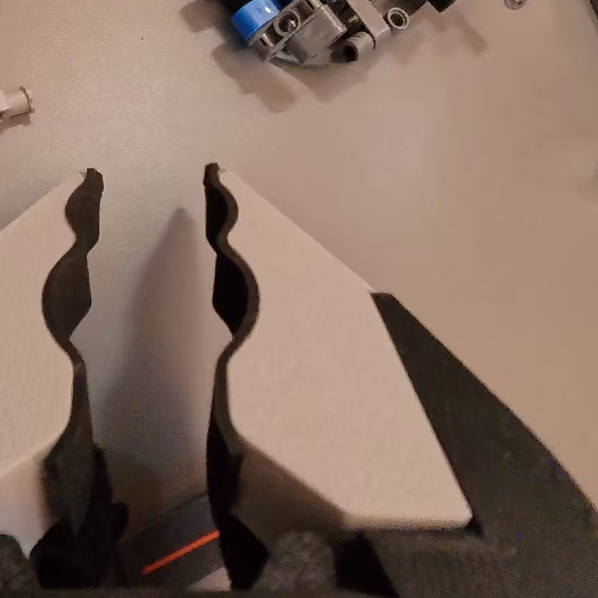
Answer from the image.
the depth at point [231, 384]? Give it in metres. 0.080 m
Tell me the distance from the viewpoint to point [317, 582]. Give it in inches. 2.5 in
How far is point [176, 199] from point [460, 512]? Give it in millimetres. 111 mm
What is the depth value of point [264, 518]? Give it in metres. 0.077 m
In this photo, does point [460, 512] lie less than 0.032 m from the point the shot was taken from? no
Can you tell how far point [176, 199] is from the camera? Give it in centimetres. 15.8 cm
